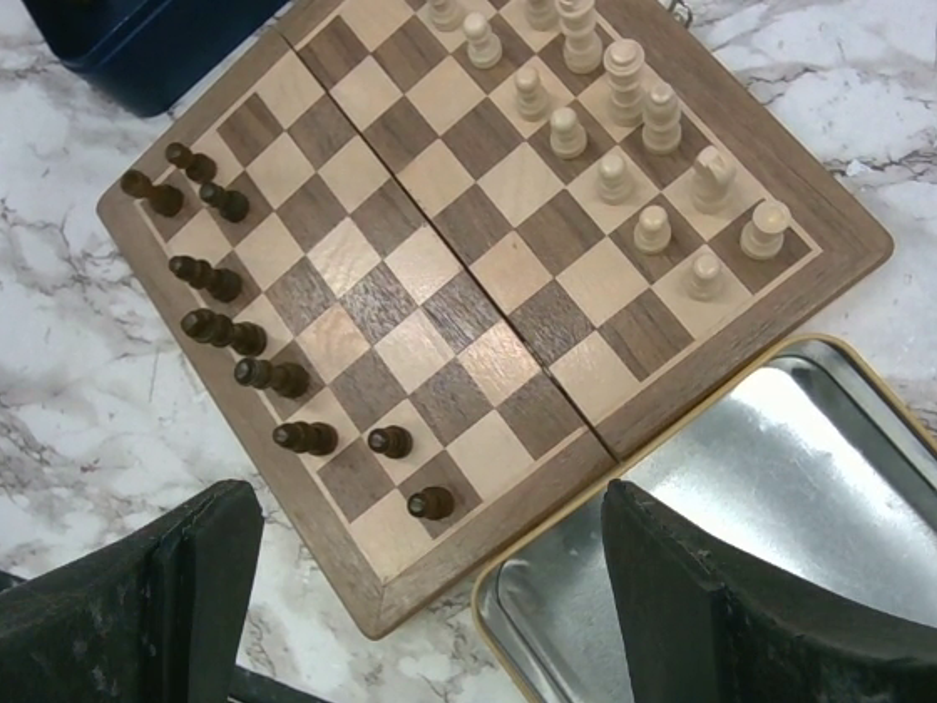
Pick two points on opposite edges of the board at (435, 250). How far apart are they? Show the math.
Physical size ≈ 28.6 cm
Endpoints: (222, 410), (703, 50)
Apparent size = √((703 - 222)² + (410 - 50)²) = 601 px
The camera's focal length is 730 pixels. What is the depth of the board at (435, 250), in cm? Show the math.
Depth = focal length × physical size / apparent size = 730 × 28.6 / 601 = 34.7 cm
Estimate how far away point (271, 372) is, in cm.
33.1
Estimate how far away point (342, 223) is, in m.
0.36
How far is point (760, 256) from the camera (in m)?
0.30
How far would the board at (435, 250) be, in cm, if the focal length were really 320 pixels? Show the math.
Depth = focal length × physical size / apparent size = 320 × 28.6 / 601 = 15.2 cm
